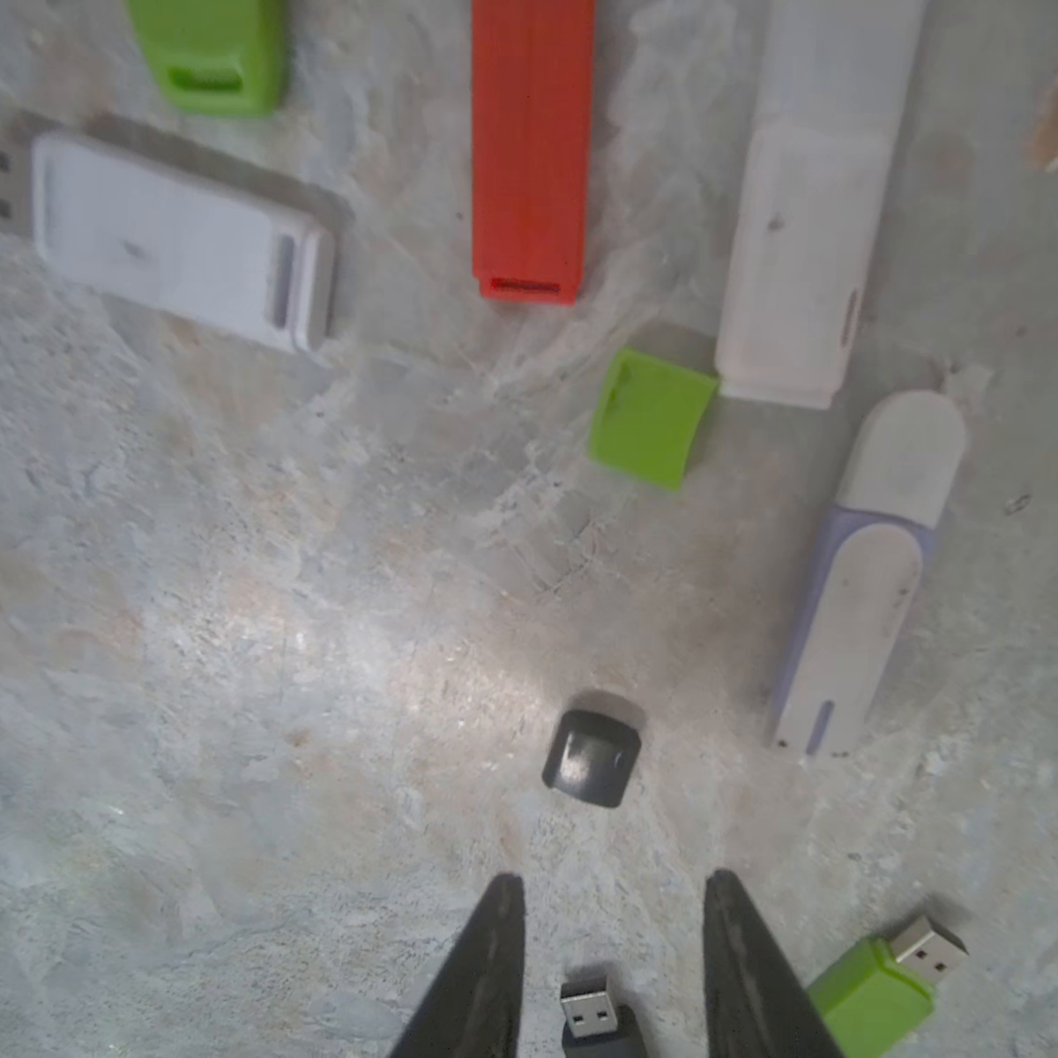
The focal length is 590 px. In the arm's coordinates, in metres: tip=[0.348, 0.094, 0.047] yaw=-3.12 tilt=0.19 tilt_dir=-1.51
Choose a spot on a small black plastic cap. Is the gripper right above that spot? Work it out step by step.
Small black plastic cap: at (591, 759)
Spot straight below the gripper: (619, 776)
Gap right in the picture: about -0.006 m
Gap up in the picture: about 0.003 m
Picture right, in the arm's axes = (cos(yaw), sin(yaw)) = (cos(-3.12), sin(-3.12)) = (-1.000, -0.022)
Picture up, in the arm's axes = (-sin(yaw), cos(yaw)) = (0.022, -1.000)
Move = gap right * picture right + gap up * picture up = -0.006 * (-1.000, -0.022) + 0.003 * (0.022, -1.000) = (0.006, -0.003) m
Goal = tip + move = (0.348, 0.094) + (0.006, -0.003) = (0.354, 0.091) m
Length of the move = sqrt(0.006^2 + (-0.003)^2) = 0.007 m
Lined up (within 0.02 m)? 0.007 < 0.02, so yes
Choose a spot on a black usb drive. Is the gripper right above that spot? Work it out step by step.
Black usb drive: at (598, 1012)
Spot straight below the gripper: (619, 776)
Gap right in the picture: about -0.006 m
Gap up in the picture: about -0.070 m
Picture right, in the arm's axes = (cos(yaw), sin(yaw)) = (cos(-3.12), sin(-3.12)) = (-1.000, -0.022)
Picture up, in the arm's axes = (-sin(yaw), cos(yaw)) = (0.022, -1.000)
Move = gap right * picture right + gap up * picture up = -0.006 * (-1.000, -0.022) + (-0.070) * (0.022, -1.000) = (0.004, 0.070) m
Goal = tip + move = (0.348, 0.094) + (0.004, 0.070) = (0.352, 0.164) m
Length of the move = sqrt(0.004^2 + 0.070^2) = 0.070 m
Lined up (within 0.02 m)? 0.070 >= 0.02, so no
